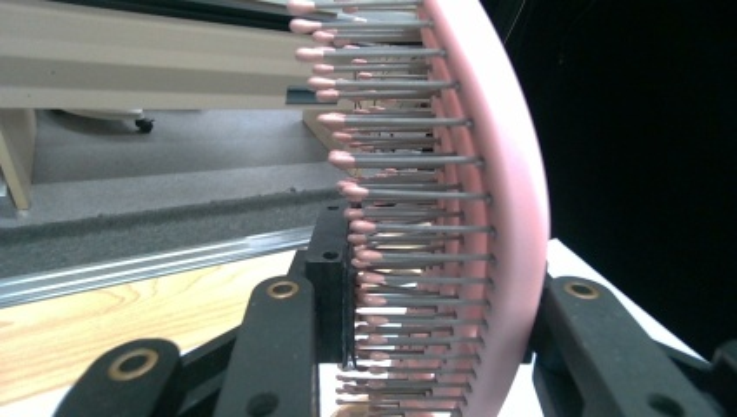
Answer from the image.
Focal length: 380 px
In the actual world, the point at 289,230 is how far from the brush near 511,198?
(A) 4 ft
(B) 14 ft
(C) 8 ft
A
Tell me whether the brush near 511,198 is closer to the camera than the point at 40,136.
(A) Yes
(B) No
A
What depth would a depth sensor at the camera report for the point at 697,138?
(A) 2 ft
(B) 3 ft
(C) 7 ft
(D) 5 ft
B
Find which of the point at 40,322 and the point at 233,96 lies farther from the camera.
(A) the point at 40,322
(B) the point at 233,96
B
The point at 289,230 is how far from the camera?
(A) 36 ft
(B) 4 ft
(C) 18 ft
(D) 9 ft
B
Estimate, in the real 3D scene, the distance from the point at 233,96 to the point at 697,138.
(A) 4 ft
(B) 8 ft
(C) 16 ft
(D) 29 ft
A
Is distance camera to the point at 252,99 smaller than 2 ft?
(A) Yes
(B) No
B
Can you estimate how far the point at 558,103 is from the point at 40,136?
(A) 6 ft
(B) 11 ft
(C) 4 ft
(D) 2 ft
A
